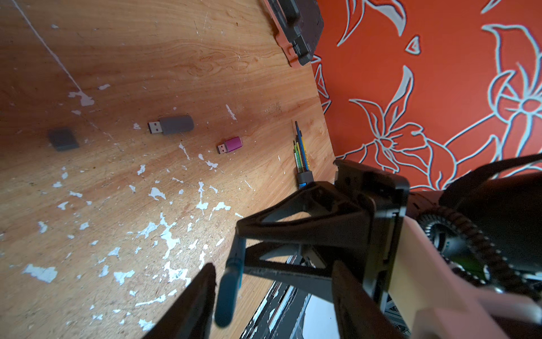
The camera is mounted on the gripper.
forward gap from the fingertips along the approach axis to the grey plastic USB drive @ 174,125 (metres)	0.16
gripper aim correction toward the grey plastic USB drive @ 174,125 (metres; use signs: + is right and down)	[-0.12, -0.02]
fingertip centering move for the dark grey plastic cap (metres; count right and down as positive)	[-0.18, -0.03]
lateral correction for the magenta plastic USB drive @ 231,145 (metres; use signs: + is right)	-0.07
